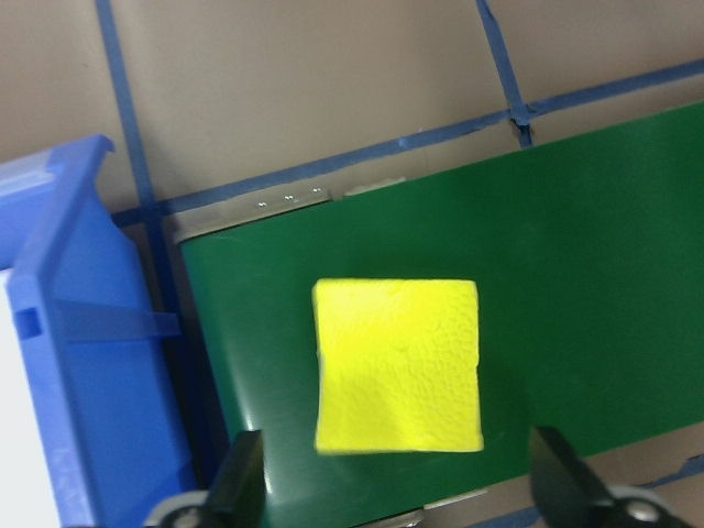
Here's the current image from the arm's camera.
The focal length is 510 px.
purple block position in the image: No purple block in view
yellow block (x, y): x=398, y=366
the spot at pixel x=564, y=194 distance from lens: 0.246 metres
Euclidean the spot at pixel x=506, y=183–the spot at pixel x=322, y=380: 0.128 metres
